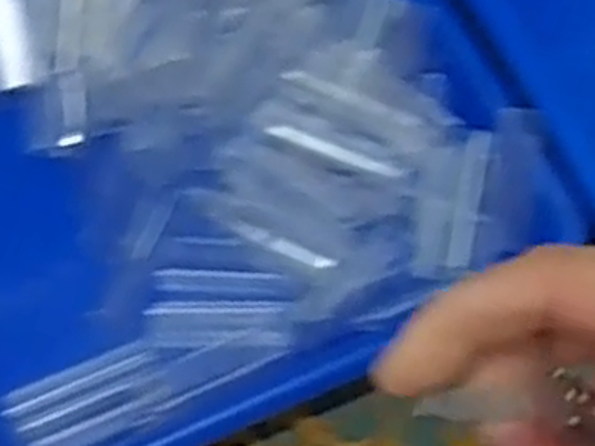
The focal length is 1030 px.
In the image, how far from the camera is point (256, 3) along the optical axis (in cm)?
40.5

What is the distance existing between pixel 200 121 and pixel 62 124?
55 mm

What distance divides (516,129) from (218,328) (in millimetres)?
133

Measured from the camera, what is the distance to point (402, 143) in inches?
15.18

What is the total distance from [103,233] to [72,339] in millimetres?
41

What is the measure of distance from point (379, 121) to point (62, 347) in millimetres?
143

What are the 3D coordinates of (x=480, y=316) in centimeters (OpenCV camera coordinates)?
(3.8, 1.9, 22.2)

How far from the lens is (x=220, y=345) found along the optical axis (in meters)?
0.372

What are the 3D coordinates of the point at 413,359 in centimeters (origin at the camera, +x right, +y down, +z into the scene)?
(2.4, 2.9, 22.3)

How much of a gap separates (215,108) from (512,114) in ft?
0.368

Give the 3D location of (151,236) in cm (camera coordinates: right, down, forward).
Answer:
(-5.5, 0.5, 38.5)

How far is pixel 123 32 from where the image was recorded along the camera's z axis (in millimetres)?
393

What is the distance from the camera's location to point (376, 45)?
40.3cm

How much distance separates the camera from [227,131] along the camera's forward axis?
1.284 ft

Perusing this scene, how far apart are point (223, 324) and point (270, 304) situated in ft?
0.061

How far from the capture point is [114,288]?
1.249ft

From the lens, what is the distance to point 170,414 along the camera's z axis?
36.0 cm

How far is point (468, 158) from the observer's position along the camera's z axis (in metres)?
0.382
